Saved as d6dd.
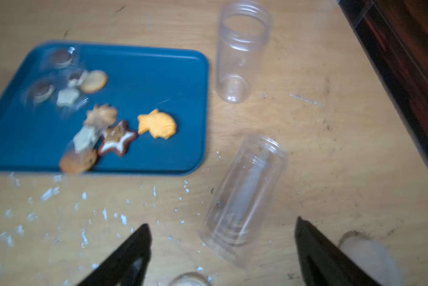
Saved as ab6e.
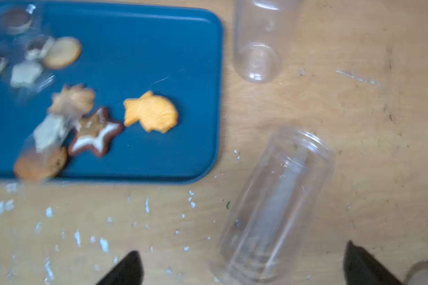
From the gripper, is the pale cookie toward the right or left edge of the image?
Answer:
left
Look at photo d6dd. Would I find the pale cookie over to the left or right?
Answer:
left
